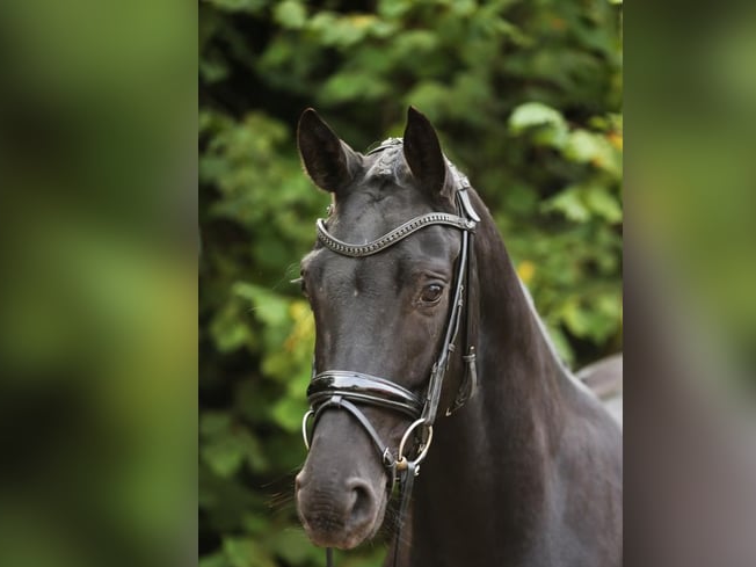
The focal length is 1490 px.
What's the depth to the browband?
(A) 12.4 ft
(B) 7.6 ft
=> B
